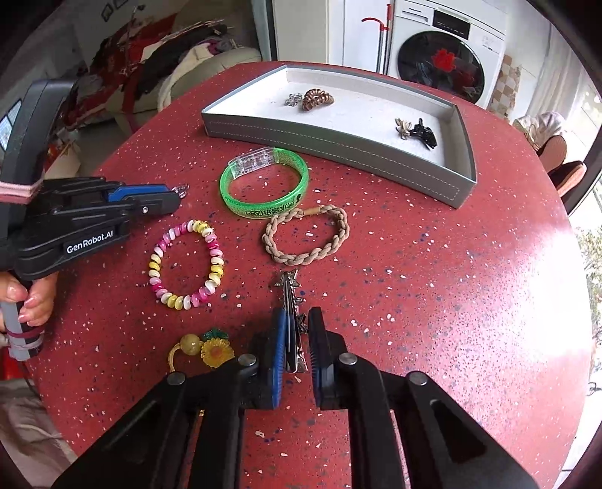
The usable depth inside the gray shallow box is 31 millimetres.
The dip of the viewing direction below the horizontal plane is 58°.
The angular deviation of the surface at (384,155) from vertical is 3°.
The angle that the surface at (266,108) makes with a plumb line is 90°.
